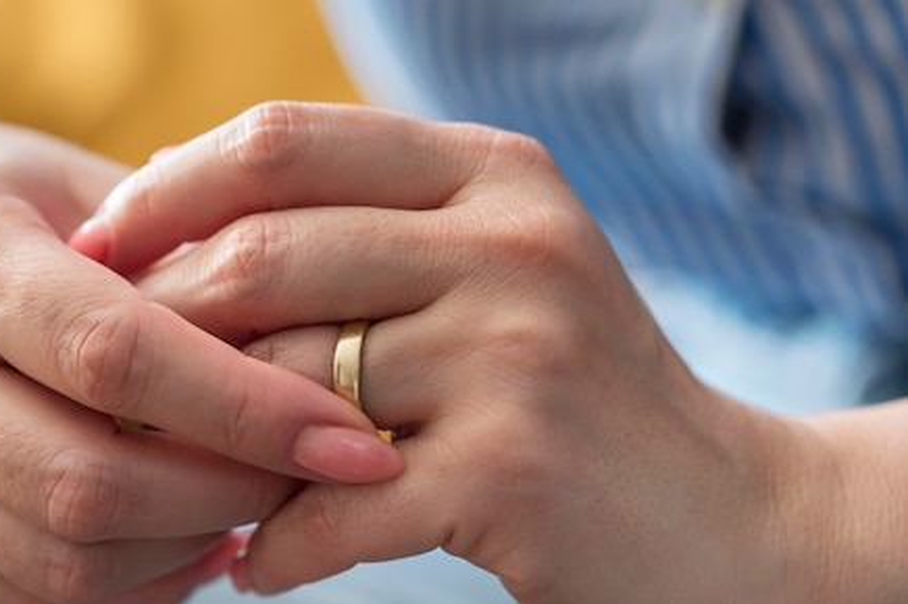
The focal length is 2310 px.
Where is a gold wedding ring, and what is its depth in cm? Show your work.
Pixel: (350, 365)
Edge pixels: (344, 323), (382, 438)
Size in pixels = √((382 - 344)² + (438 - 323)²) = 121 px
Real size ≈ 2.0 cm
Distance = focal length × real size / size in pixels = 2310 × 2.0 / 121 = 38.2 cm
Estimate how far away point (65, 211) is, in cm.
43.4
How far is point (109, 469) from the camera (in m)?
0.39
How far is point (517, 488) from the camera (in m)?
0.38
